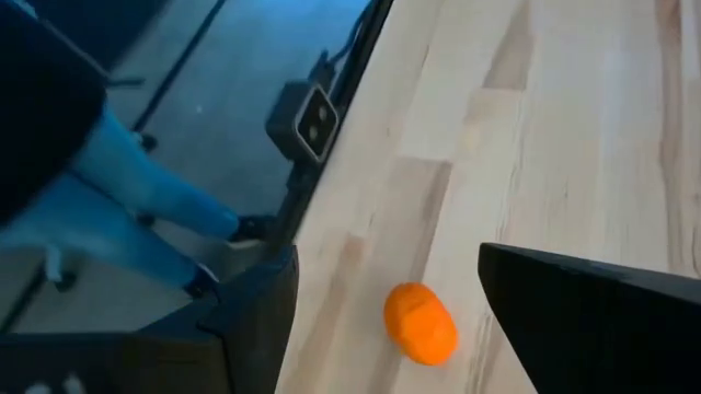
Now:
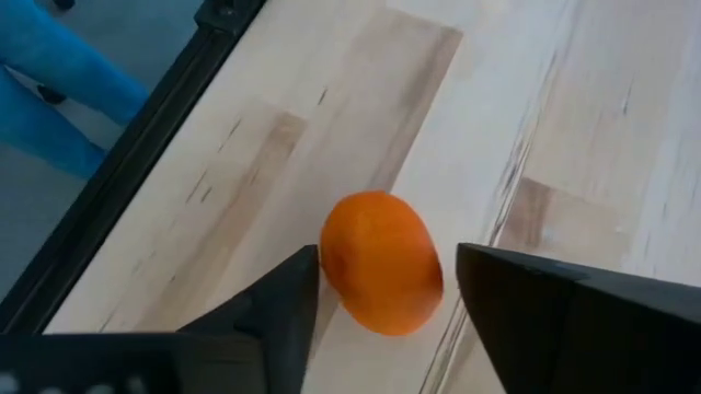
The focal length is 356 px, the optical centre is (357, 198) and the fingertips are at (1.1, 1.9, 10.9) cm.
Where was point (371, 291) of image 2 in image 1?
[418, 339]
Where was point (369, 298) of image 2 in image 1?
[414, 344]
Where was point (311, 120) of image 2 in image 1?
[367, 237]
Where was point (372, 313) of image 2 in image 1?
[417, 352]
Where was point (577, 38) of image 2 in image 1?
[526, 154]
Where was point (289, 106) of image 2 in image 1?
[352, 231]
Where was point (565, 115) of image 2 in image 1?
[527, 205]
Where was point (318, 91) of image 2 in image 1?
[368, 217]
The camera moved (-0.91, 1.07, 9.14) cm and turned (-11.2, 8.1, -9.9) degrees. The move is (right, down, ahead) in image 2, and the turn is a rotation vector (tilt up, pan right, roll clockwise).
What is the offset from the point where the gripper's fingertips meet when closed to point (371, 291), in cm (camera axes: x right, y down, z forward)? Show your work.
In image 1: (418, 339)
Lens distortion: small, but there's too little parallax to triangulate reliably
Depth by eye ≈ 9.9 cm
Right of the camera = (x − centre x) × depth / focal length = (371 − 357) × 9.9 / 356 = 0.4 cm
Down from the camera = (y − centre y) × depth / focal length = (291 − 198) × 9.9 / 356 = 2.6 cm
Offset = (right, down, depth) − fingertips = (0.4, 2.6, 9.9) − (1.1, 1.9, 10.9) = (-0.7, 0.7, -1.0) cm
Is that point where the fingertips would close? yes
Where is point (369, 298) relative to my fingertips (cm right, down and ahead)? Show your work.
In image 1: (414, 344)
Lens distortion: small
Corrected for the turn = (414, 344) rotated by (11.2, -8.1, 9.9) degrees = (343, 270)
Shift in y = 270 − 298 = -28 px
Pixels from centre = 270 − 198 = 72 px
Depth = (focal length × move down − pixels from centre × move ahead) / shift = (356 × 1.07 − 72 × 9.14) / (-28) = (380.92 − 658.08) / (-28) = -277.16 / (-28) = 9.9 cm
Right of the camera = (x − centre x) × depth / focal length = (369 − 357) × 9.9 / 356 = 0.3 cm
Down from the camera = (y − centre y) × depth / focal length = (298 − 198) × 9.9 / 356 = 2.8 cm
Offset = (right, down, depth) − fingertips = (0.3, 2.8, 9.9) − (1.1, 1.9, 10.9) = (-0.8, 0.9, -1.0) cm
Is that point where the fingertips would close? yes
